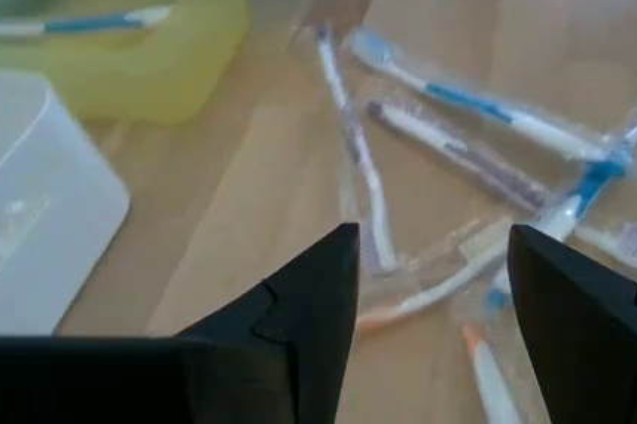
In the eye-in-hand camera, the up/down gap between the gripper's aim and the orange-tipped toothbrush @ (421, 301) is 2.9 inches down.
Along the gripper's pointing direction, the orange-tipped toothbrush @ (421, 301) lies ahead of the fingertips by 3.2 inches.
